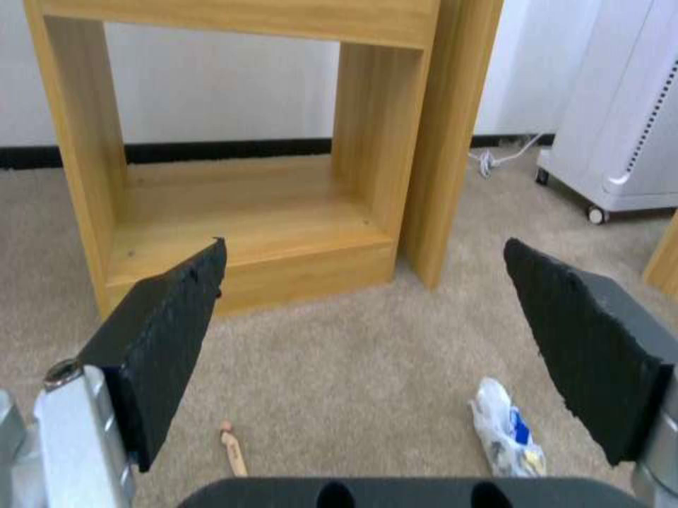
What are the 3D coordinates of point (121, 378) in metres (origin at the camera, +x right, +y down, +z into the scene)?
(-0.046, 0.020, 0.071)

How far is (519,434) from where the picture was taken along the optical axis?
522mm

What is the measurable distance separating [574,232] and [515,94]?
59.9 centimetres

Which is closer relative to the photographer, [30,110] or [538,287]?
[538,287]

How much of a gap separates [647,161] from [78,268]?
1.564 meters

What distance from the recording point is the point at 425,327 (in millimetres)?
757

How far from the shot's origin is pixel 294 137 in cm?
126.4

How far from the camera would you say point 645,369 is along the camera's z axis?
0.237 ft

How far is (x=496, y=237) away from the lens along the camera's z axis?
107.0cm

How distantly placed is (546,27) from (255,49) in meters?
1.221

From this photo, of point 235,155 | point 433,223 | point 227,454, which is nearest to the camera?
point 227,454

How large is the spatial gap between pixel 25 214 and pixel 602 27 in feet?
5.311

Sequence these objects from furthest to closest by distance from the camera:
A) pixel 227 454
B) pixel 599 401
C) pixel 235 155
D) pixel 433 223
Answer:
pixel 235 155
pixel 433 223
pixel 227 454
pixel 599 401

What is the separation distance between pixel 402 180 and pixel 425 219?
114 mm

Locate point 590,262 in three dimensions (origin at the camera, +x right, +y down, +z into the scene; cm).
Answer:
(77.9, 1.9, 105.4)

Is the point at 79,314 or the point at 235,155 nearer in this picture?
the point at 79,314

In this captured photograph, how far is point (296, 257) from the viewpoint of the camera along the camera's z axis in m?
0.708

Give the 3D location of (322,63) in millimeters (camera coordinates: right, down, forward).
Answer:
(-60, -495, 1183)

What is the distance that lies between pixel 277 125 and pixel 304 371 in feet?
2.631

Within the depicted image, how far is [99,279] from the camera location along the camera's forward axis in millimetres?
566

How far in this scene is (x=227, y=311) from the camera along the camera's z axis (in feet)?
2.238

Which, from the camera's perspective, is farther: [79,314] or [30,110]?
[30,110]

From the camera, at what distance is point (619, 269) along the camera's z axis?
1052 millimetres
